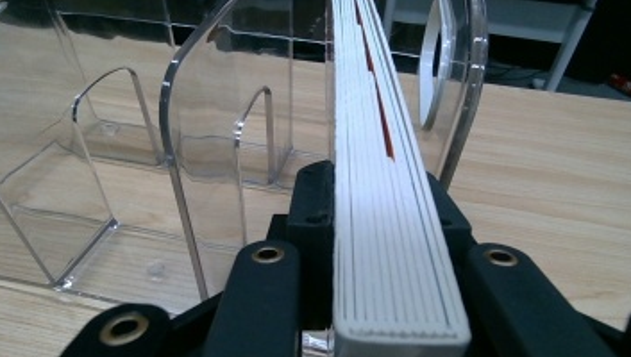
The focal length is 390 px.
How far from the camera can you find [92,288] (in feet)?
0.65

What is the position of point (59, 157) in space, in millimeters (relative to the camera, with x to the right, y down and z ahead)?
(-114, -9, 177)

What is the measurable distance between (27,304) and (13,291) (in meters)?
0.01

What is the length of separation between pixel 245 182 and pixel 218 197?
103 mm

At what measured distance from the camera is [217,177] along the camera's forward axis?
0.495 ft

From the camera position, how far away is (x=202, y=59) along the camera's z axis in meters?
0.12

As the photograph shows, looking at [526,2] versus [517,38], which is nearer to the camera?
[526,2]

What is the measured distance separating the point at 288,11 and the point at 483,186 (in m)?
0.17

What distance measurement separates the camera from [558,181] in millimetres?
268

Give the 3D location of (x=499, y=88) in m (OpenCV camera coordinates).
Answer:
(0.179, -0.088, 0.370)

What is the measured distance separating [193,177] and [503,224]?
19.2 cm

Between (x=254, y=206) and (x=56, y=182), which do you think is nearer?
(x=56, y=182)

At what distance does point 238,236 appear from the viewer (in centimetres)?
18.5

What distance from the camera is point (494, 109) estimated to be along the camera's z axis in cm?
34.0

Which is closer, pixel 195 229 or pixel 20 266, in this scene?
pixel 195 229

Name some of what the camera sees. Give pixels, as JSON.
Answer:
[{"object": "white book", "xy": [394, 238]}]

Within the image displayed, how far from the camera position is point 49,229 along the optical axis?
0.581ft

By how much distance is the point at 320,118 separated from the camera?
1.048ft
